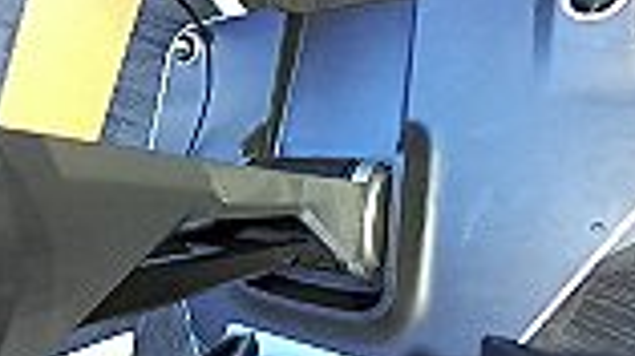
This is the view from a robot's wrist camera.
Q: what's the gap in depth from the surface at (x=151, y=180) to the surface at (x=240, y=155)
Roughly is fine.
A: Roughly 0.36 metres.
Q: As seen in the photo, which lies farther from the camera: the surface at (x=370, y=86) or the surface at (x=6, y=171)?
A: The surface at (x=370, y=86).
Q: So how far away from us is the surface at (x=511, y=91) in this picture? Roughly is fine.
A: Roughly 0.39 metres.
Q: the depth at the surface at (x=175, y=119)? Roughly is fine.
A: Roughly 0.58 metres.
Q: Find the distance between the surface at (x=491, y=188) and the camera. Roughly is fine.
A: Roughly 0.38 metres.
